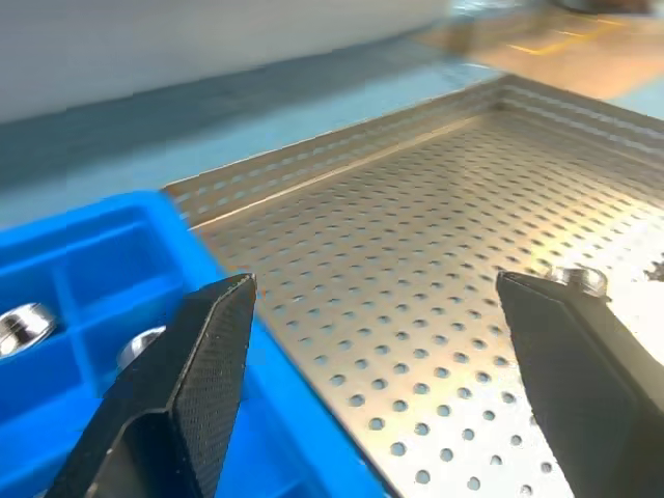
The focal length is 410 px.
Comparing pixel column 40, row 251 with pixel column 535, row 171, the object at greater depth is pixel column 535, row 171.
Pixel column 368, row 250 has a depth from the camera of 29.0 cm.
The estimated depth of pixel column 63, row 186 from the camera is 36.2 cm.
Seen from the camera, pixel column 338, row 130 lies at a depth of 35.5 cm.
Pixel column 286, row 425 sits 14.1 cm from the camera.
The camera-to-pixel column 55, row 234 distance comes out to 21.2 cm.
